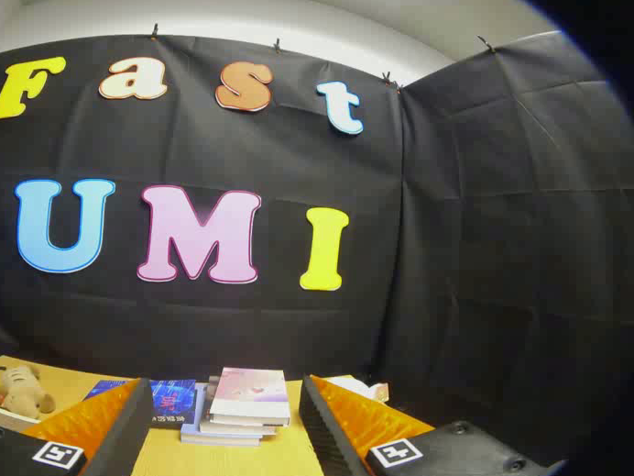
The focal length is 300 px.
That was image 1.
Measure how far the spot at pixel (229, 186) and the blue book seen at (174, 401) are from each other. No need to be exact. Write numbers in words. sixty-eight centimetres
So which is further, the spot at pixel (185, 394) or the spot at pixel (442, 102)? the spot at pixel (442, 102)
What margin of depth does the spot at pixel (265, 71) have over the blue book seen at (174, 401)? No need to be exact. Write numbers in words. forty-six centimetres
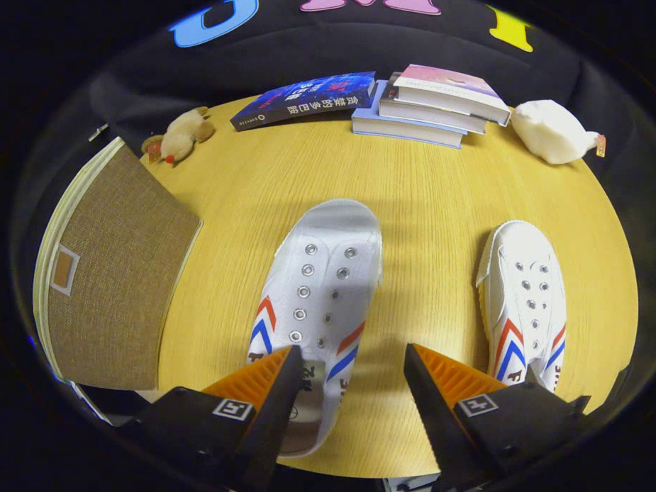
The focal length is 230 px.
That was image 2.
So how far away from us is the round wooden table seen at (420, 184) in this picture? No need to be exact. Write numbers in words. twenty-five centimetres
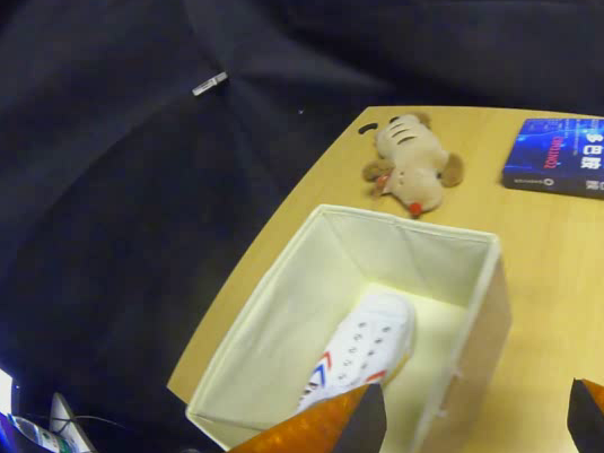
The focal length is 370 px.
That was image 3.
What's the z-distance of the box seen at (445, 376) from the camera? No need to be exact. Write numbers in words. twenty centimetres
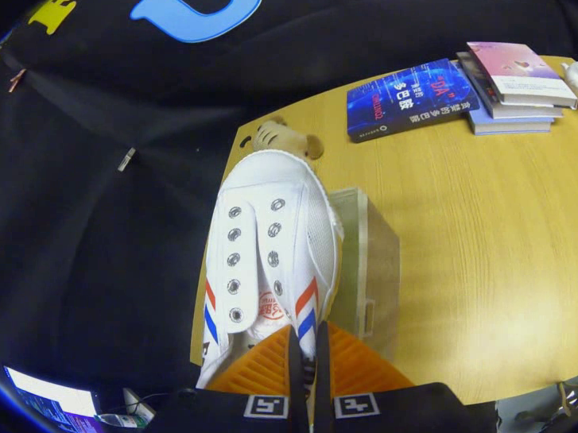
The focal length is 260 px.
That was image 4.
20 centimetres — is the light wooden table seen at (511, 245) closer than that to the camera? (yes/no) no
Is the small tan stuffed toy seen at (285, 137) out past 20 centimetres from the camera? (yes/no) yes
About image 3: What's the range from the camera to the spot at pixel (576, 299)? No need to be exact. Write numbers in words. thirty-three centimetres
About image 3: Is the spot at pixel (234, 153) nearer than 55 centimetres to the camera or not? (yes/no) no
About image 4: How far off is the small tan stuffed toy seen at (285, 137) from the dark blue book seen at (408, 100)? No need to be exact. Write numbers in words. twenty-eight centimetres
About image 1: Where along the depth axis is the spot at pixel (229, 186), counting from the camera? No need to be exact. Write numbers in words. eighty-six centimetres
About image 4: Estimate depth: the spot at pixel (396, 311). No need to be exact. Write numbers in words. thirty-one centimetres
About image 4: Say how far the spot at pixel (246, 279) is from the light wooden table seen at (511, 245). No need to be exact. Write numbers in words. thirty-five centimetres
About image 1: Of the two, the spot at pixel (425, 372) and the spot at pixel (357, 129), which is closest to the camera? the spot at pixel (425, 372)
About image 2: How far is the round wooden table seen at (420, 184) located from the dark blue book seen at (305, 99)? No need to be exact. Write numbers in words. twenty-five centimetres
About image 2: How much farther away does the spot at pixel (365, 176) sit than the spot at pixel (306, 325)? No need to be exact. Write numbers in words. twelve centimetres
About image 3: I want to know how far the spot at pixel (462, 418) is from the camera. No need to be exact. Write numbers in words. twenty-five centimetres
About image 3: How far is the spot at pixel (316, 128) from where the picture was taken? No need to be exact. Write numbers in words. one hundred eleven centimetres
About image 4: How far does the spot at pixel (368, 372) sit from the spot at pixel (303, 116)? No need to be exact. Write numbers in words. seventy-one centimetres
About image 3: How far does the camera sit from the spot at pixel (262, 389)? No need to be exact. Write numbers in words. thirty-five centimetres
